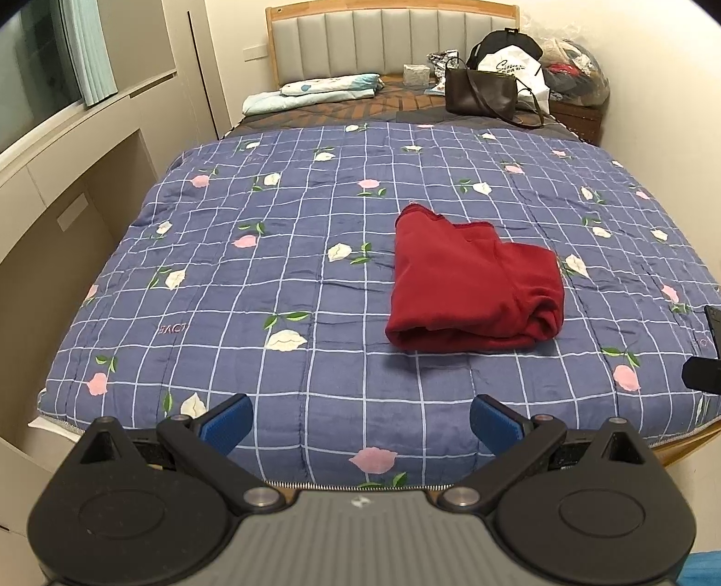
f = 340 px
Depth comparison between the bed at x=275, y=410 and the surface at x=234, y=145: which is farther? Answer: the surface at x=234, y=145
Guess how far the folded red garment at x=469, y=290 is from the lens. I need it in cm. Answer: approx. 41.9 cm
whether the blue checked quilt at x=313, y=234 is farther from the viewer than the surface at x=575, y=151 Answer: no
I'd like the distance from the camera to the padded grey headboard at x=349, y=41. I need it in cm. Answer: approx. 159.5 cm
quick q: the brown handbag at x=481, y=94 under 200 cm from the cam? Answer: yes
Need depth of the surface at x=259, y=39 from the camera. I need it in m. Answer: approx. 1.758 m
